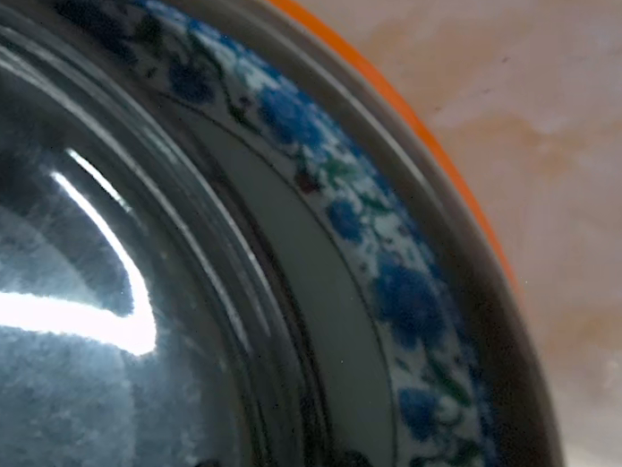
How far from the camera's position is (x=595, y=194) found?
0.099 m

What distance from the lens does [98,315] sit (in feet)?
0.310

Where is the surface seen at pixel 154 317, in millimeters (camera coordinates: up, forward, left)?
(-11, 92, 24)

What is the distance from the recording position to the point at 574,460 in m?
0.116

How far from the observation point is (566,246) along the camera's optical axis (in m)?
0.103

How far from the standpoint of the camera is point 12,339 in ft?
0.328

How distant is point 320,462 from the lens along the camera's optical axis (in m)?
0.092

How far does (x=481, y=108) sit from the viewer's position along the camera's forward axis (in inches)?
3.88

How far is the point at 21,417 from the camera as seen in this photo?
0.343 ft

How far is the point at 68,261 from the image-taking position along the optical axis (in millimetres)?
92
